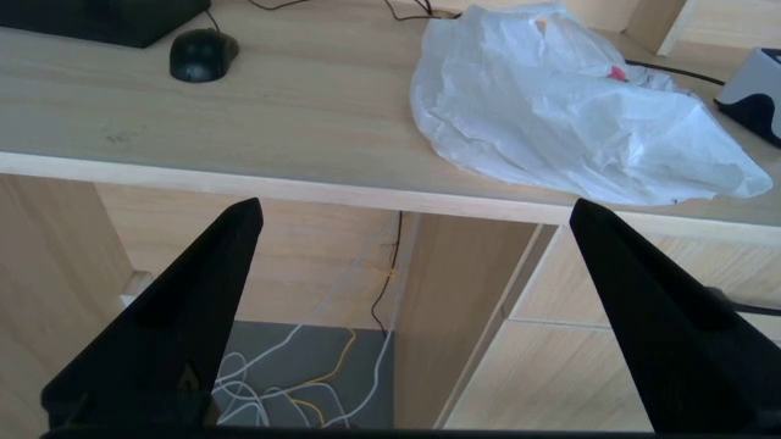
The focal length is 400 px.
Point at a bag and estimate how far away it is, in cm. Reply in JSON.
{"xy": [574, 99], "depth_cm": 23.9}
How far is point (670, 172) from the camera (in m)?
0.259
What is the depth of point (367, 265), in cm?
103.2
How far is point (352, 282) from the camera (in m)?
1.081
